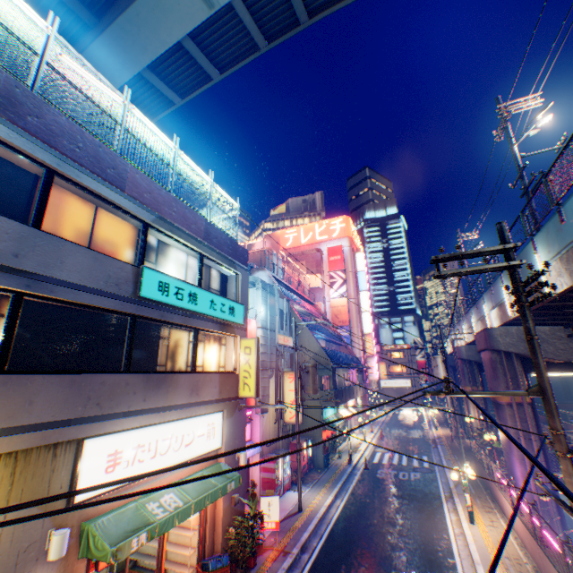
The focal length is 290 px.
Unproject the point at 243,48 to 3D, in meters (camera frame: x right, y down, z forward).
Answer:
(-2.53, -13.87, 16.72)

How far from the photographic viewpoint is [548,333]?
56.1 feet

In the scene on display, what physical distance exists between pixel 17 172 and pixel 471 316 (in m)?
29.5

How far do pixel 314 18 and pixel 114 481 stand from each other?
2046 cm

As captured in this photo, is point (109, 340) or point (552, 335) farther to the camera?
point (552, 335)

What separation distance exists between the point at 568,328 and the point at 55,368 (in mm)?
24197

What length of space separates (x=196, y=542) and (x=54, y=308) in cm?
924

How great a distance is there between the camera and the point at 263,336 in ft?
59.4

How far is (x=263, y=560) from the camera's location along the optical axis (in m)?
10.8

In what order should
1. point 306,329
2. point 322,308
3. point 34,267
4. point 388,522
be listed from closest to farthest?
point 34,267, point 388,522, point 306,329, point 322,308

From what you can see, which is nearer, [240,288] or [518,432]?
[240,288]

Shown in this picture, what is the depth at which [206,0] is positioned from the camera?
516 inches

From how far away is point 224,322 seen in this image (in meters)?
12.1

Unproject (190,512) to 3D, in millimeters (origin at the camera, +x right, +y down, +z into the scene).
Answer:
(-2706, 6356, 8055)

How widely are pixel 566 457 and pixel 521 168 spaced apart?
504 inches

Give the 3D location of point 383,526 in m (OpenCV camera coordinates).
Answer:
(4.50, 11.14, 13.28)

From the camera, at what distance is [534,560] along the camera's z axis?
1019 cm

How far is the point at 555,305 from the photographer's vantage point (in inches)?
547

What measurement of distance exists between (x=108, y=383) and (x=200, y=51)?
1835cm

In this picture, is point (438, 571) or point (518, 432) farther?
point (518, 432)

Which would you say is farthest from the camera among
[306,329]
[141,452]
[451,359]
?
[451,359]

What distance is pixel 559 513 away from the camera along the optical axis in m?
16.0

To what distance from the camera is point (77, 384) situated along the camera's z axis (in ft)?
21.3
